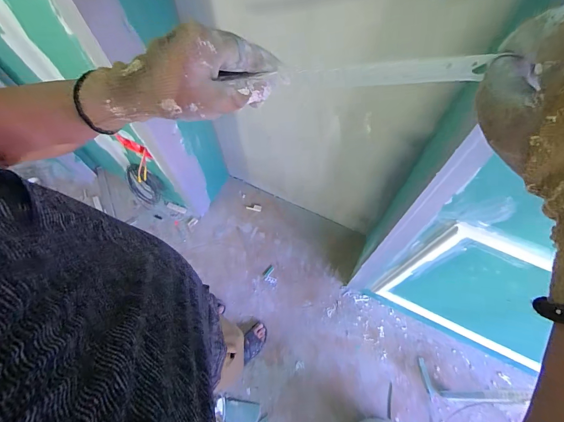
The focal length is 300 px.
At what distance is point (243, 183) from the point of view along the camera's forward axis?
178.7 cm

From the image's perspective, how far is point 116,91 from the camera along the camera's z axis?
0.289 metres

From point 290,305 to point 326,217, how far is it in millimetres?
510

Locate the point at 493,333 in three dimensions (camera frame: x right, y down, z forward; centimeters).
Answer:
(89.2, 51.7, 123.7)

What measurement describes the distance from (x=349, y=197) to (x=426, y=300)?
59.4 centimetres

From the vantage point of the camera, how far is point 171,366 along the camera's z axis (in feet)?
0.854

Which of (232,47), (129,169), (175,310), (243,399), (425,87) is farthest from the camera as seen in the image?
(129,169)

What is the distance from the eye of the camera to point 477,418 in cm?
125.2

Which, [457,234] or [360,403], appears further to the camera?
[360,403]

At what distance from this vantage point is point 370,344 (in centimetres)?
143.7

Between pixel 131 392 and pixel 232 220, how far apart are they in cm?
154.3

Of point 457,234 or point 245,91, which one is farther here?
point 457,234

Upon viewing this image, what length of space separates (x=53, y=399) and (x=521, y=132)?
30.2 cm

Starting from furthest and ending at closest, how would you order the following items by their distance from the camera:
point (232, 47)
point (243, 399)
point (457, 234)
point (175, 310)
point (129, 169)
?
point (129, 169) → point (243, 399) → point (457, 234) → point (175, 310) → point (232, 47)

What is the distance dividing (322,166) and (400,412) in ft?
3.840

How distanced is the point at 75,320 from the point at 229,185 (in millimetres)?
1587

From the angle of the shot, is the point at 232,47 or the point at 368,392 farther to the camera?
the point at 368,392

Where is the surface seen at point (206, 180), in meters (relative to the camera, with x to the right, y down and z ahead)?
(-0.438, -0.177, 1.751)

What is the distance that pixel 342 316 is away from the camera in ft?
4.844

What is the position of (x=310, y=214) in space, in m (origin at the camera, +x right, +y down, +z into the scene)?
(0.164, 0.019, 1.698)

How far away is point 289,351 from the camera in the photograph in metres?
1.423

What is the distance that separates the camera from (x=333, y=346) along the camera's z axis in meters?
1.418

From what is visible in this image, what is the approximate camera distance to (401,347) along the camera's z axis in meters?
1.431
